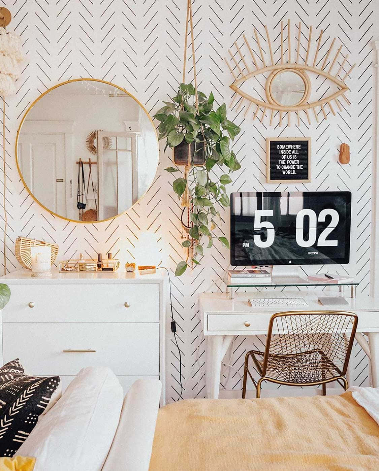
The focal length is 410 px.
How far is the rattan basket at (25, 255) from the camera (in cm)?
255.1
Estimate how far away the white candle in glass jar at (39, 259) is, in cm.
243.0
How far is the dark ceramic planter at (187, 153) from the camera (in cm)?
242.4
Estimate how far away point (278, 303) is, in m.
2.484
